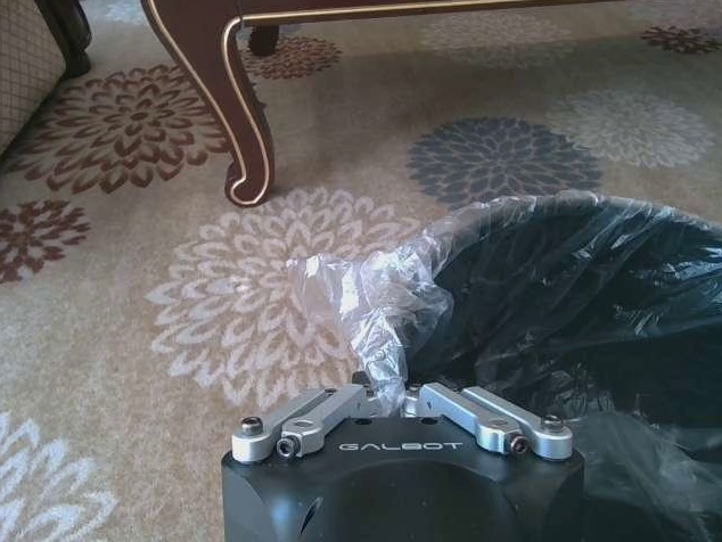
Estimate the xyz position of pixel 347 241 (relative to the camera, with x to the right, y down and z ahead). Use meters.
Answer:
(-0.021, -0.048, 0.756)

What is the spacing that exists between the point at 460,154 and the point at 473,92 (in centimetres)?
28.0

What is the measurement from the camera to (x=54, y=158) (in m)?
0.954

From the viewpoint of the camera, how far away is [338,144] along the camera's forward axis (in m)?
0.964

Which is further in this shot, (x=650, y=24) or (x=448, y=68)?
(x=650, y=24)

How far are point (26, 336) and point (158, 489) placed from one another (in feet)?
1.078

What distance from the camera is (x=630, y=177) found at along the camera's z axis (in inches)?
33.69

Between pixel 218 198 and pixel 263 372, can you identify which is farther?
pixel 218 198

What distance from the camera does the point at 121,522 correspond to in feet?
1.541

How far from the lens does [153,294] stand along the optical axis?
2.255ft

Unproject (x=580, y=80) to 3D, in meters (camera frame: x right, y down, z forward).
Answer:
(0.559, -0.486, 1.139)

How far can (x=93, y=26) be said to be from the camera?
4.874ft

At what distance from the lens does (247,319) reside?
650 mm

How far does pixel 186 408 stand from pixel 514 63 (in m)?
1.177

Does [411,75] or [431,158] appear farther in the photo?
[411,75]

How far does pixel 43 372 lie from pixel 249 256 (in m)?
0.323

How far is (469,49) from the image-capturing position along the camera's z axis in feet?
4.227
